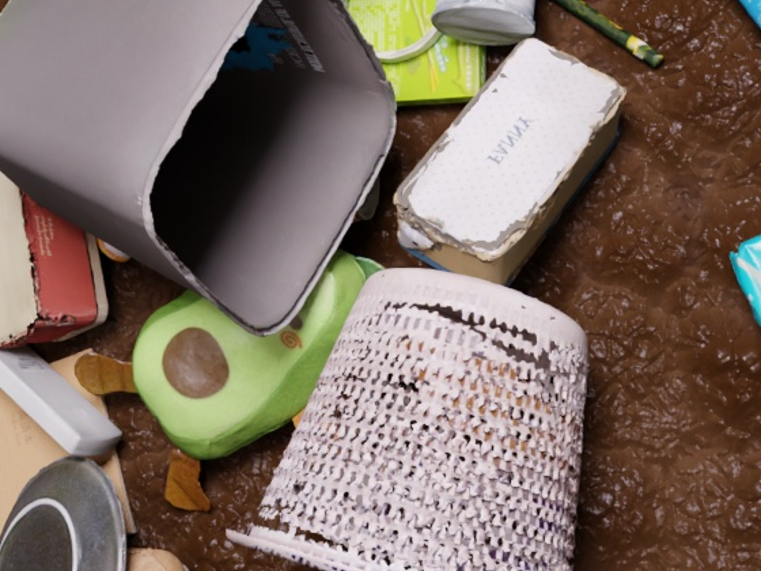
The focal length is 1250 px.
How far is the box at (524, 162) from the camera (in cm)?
82.9
